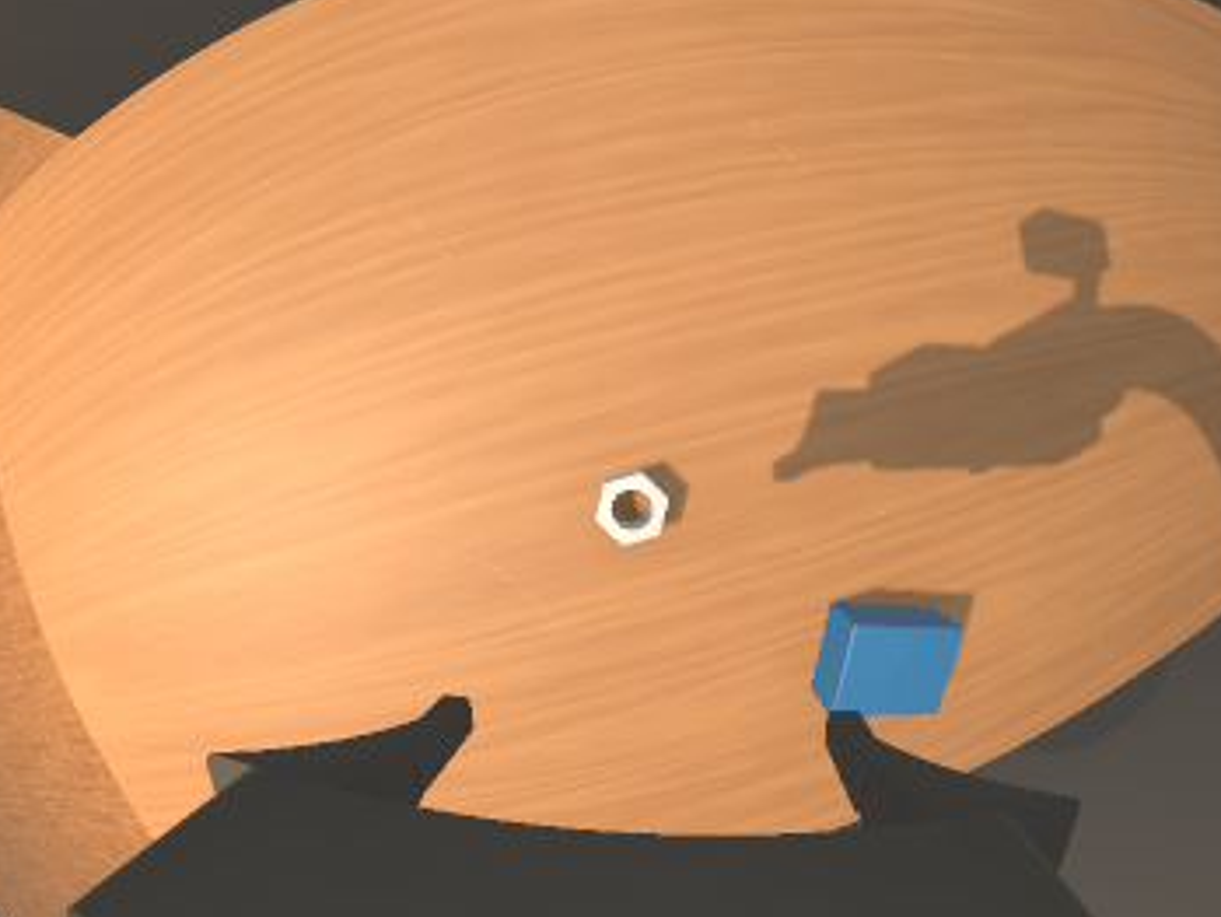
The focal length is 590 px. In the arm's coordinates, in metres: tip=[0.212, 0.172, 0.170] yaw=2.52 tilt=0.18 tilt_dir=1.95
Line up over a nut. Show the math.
Nut: at (638, 530)
Going straight down, the gripper lands at: (619, 542)
Offset right in the image ≈ 0.010 m
Offset up in the image ≈ 0.011 m
Image right, in the arm's axes = (cos(yaw), sin(yaw)) = (cos(2.52), sin(2.52)) = (-0.813, 0.582)
Image up, in the arm's axes = (-sin(yaw), cos(yaw)) = (-0.582, -0.813)
Move = offset right × image right + offset up × image up = 0.010 × (-0.813, 0.582) + 0.011 × (-0.582, -0.813) = (-0.015, -0.003) m
New position = tip + move = (0.212, 0.172) + (-0.015, -0.003) = (0.197, 0.169) m
Distance to move = √((-0.015)² + (-0.003)²) = 0.015 m
Lined up already (within 0.02 m)? 0.015 < 0.02, so yes
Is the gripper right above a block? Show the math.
Block: at (886, 659)
Going straight down, the gripper lands at: (619, 542)
Offset right in the image ≈ 0.141 m
Offset up in the image ≈ -0.060 m
Image right, in the arm's axes = (cos(yaw), sin(yaw)) = (cos(2.52), sin(2.52)) = (-0.813, 0.582)
Image up, in the arm's axes = (-sin(yaw), cos(yaw)) = (-0.582, -0.813)
Move = offset right × image right + offset up × image up = 0.141 × (-0.813, 0.582) + (-0.060) × (-0.582, -0.813) = (-0.080, 0.131) m
New position = tip + move = (0.212, 0.172) + (-0.080, 0.131) = (0.132, 0.303) m
Distance to move = √((-0.080)² + 0.131²) = 0.153 m
Lined up (within 0.02 m)? 0.153 ≥ 0.02, so no
